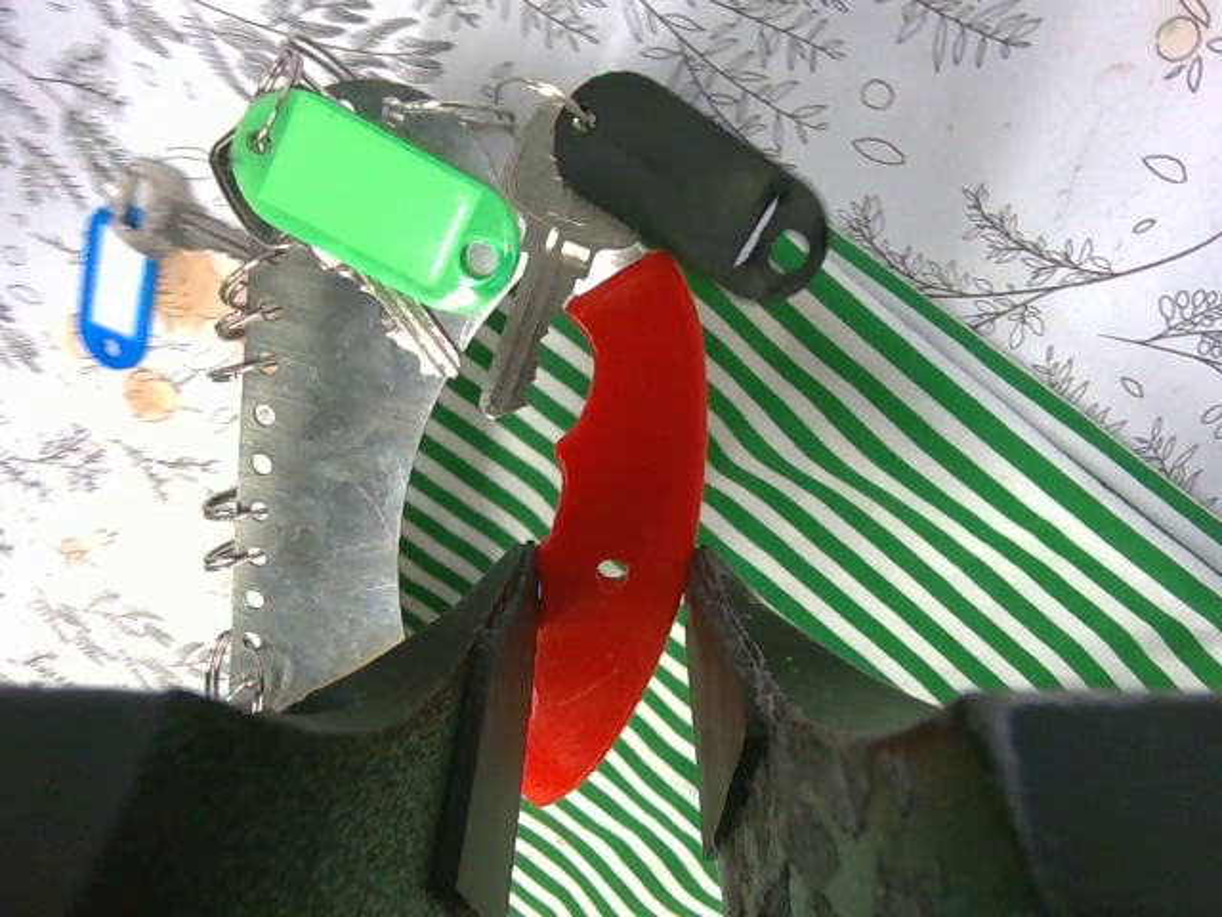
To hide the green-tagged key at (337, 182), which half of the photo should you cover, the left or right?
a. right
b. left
b
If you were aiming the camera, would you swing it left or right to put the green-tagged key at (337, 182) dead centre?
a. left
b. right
a
